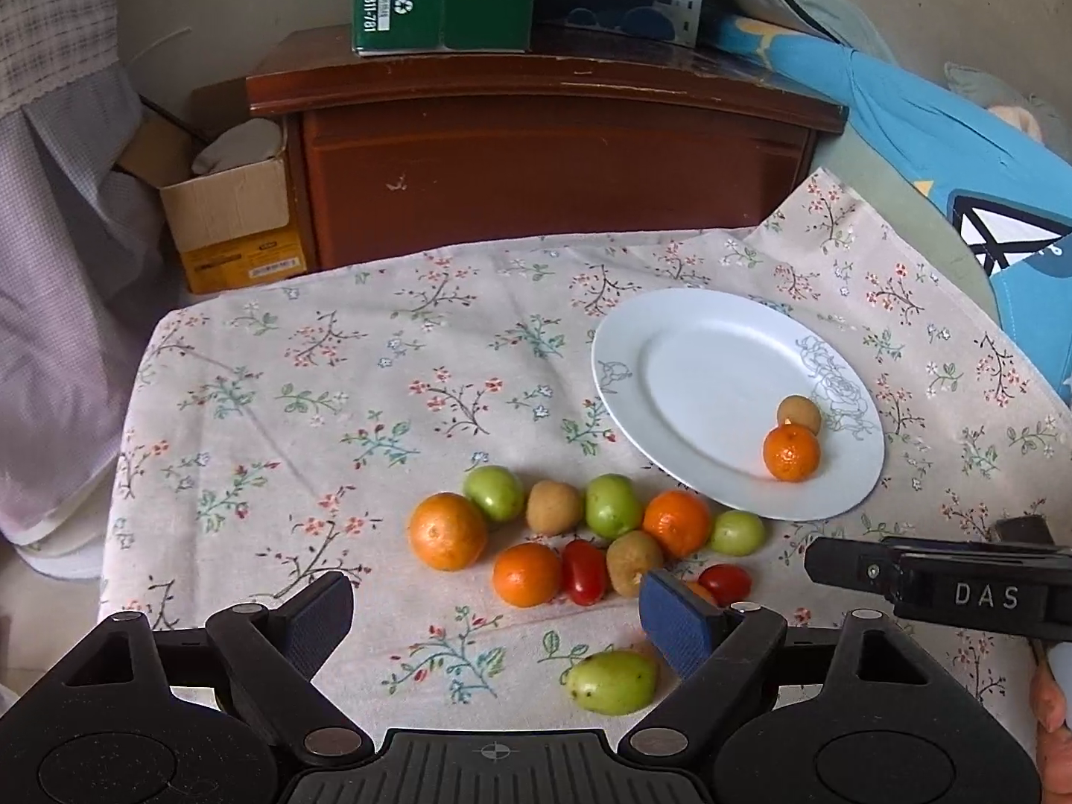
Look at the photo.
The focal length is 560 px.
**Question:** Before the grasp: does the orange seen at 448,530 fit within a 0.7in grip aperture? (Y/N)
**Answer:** N.

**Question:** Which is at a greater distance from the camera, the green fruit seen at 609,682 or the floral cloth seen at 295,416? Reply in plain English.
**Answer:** The more distant is the floral cloth.

